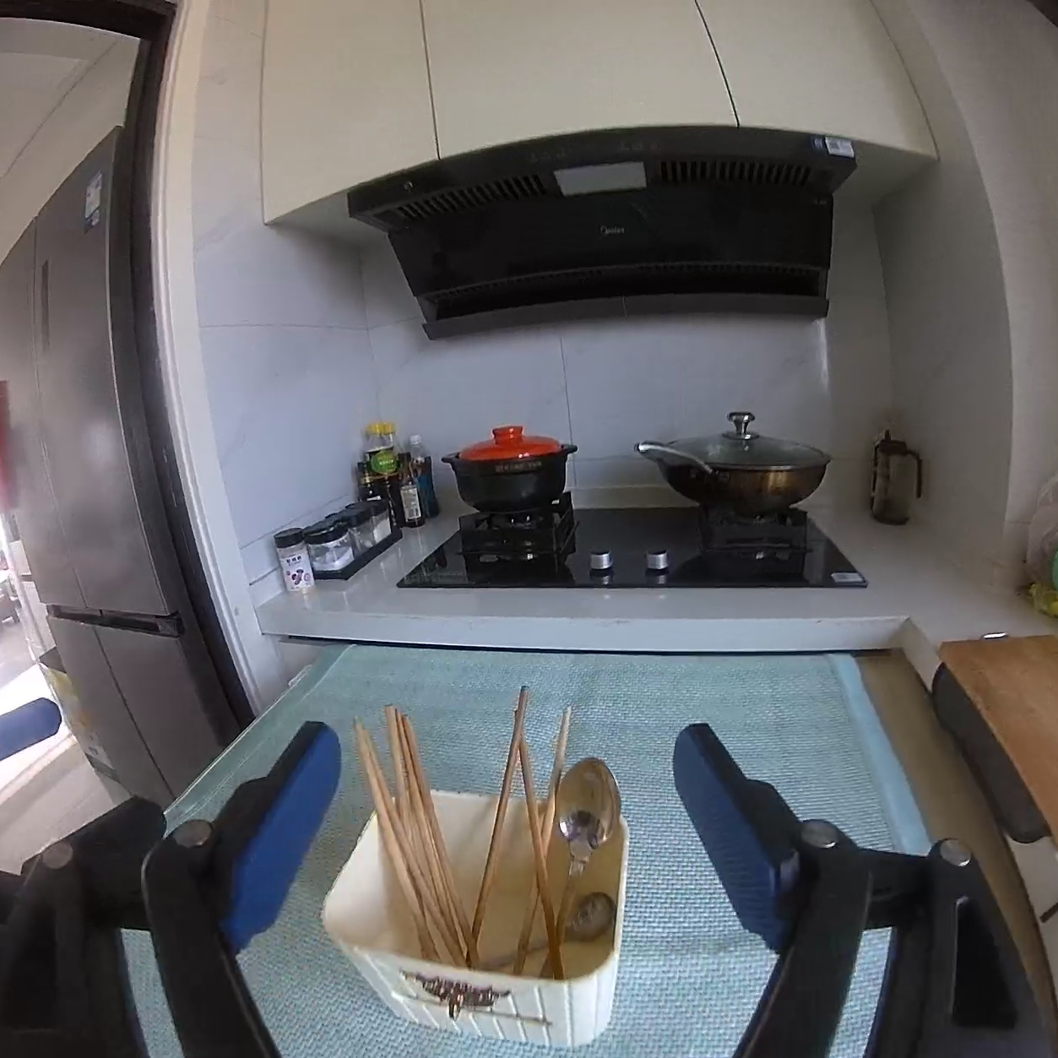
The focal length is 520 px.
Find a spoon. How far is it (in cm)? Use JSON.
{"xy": [589, 794], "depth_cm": 27.9}
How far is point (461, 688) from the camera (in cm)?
66.2
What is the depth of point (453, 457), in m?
0.944
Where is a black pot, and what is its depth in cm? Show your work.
Location: (501, 485)
Edge pixels: (457, 484), (565, 476)
Apparent size = √((565 - 457)² + (484 - 476)²) = 108 px
Real size ≈ 19.8 cm
Depth = focal length · real size / apparent size = 520 · 19.8 / 108 = 95.3 cm
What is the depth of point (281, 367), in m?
0.888
